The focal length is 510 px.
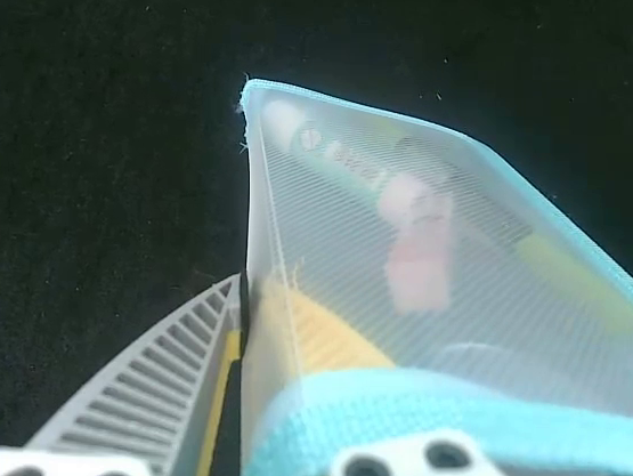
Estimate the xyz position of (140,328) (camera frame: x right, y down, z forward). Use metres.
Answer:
(-0.087, 0.044, 0.255)

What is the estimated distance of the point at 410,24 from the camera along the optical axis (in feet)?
0.887

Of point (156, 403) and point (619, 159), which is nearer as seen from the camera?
point (156, 403)

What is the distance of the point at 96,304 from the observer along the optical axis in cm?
25.6

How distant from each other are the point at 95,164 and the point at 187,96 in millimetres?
58

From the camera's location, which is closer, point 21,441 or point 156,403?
point 156,403

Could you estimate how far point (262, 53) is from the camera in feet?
0.870

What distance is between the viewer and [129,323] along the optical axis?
257mm

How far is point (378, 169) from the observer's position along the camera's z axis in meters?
0.237

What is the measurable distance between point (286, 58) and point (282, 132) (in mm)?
54

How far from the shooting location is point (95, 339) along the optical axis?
25.5cm

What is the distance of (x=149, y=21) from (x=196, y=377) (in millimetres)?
217

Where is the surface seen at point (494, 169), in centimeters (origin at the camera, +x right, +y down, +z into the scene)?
(8.6, -3.3, 25.0)

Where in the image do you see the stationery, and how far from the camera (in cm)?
(330, 151), 23.5 cm

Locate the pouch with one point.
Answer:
(428,284)

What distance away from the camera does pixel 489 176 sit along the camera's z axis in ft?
0.807

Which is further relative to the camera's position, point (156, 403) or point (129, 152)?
point (129, 152)

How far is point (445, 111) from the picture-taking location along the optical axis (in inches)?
10.61

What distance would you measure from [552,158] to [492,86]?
50 millimetres
